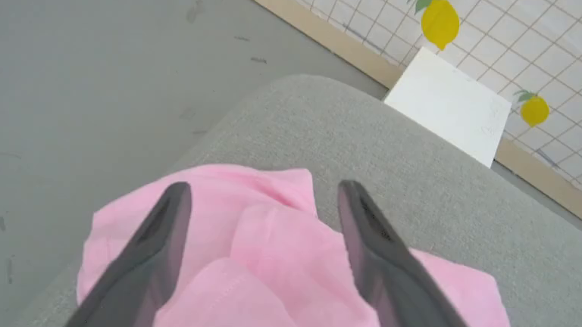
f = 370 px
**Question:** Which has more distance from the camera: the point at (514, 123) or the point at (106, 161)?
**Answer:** point at (514, 123)

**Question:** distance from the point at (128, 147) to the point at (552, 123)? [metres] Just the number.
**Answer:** 0.847

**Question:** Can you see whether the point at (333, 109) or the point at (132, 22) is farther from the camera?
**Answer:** point at (132, 22)

